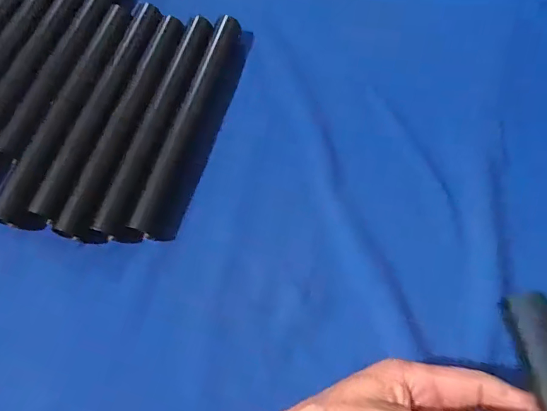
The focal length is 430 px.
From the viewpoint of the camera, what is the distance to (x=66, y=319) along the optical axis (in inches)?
12.05

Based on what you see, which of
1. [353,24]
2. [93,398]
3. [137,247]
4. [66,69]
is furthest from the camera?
[353,24]

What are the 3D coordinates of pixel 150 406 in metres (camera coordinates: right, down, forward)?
(-0.086, 0.139, 0.299)

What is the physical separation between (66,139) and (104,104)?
4.4cm

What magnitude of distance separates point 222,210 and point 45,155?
0.147 metres

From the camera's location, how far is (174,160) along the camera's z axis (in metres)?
0.351

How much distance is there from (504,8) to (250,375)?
45.6 cm

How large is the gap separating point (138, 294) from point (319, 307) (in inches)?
5.31

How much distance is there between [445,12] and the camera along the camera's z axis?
47.5cm

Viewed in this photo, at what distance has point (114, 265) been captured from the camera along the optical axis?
325mm

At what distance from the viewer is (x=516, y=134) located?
417mm

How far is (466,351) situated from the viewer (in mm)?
332

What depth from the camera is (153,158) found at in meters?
0.344

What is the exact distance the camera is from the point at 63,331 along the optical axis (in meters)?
0.302

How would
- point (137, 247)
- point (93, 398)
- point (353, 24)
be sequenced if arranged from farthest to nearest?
point (353, 24) → point (137, 247) → point (93, 398)

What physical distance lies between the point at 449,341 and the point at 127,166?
0.905ft

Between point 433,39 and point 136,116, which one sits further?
point 433,39

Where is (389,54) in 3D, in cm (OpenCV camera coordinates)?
(11.3, -14.9, 43.8)

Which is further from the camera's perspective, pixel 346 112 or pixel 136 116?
pixel 346 112

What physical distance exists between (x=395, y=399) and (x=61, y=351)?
0.727 ft

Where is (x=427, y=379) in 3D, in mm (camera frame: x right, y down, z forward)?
(83, 95, 252)

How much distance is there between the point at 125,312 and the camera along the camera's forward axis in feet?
1.030
